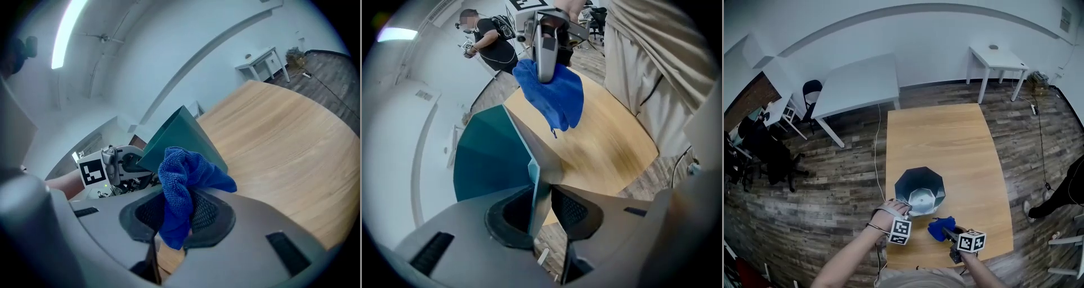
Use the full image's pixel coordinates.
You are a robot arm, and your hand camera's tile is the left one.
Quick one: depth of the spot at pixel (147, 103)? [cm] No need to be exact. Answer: The camera is separated from the spot at pixel (147, 103) by 206 cm.
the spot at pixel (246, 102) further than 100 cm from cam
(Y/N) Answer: N
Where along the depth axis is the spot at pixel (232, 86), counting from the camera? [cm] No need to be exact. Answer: Measured from the camera, the spot at pixel (232, 86) is 158 cm away.
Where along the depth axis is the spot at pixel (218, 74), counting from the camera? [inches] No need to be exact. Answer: Measured from the camera, the spot at pixel (218, 74) is 58 in away.
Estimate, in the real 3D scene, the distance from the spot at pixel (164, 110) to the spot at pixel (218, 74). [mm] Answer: The distance from the spot at pixel (164, 110) to the spot at pixel (218, 74) is 1614 mm.
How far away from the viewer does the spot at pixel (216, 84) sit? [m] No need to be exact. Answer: The spot at pixel (216, 84) sits 1.65 m from the camera.
